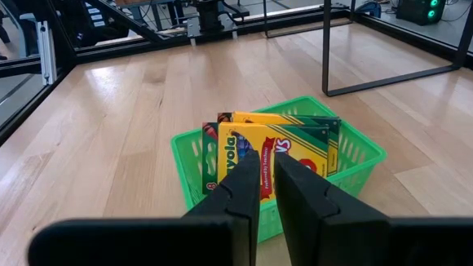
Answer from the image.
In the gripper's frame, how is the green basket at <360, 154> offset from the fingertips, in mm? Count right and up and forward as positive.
(86, -50, 100)
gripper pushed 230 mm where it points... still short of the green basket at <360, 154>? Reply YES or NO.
NO
